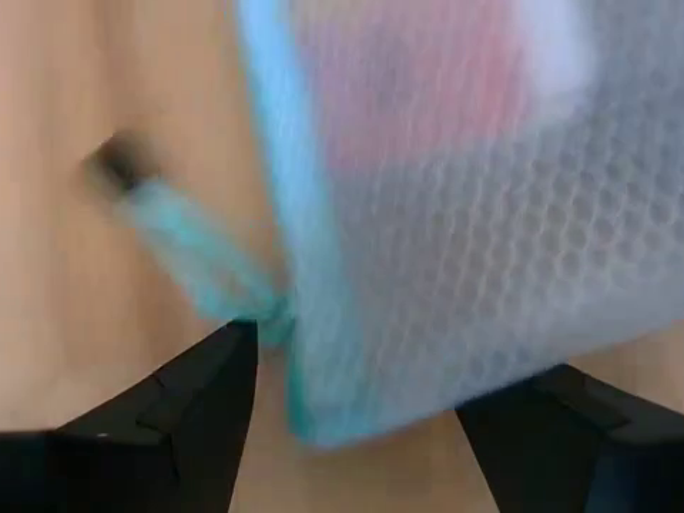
Q1. Camera distance of point [470, 408], in inches?
A1. 3.7 inches.

Q2. What depth would a depth sensor at the camera report for point [230, 483], in inches?
A2. 3.2 inches.

Q3. Quick check: how far is point [52, 44] from point [280, 237], in inches?
A3. 3.5 inches.

Q4. What's the depth of point [280, 237] in this frame, in inches?
A4. 4.6 inches.

Q5. Depth reading at point [52, 44], in inches?
A5. 5.0 inches.

Q6. What distance separates point [319, 304] from the camera, in inches?
A6. 4.2 inches.

Q7. Tell me the distance from the viewpoint to point [297, 53]. (in inches)
A7. 4.7 inches.

Q8. Estimate how far from the lens point [22, 244] is. (in inches)
A8. 4.7 inches.

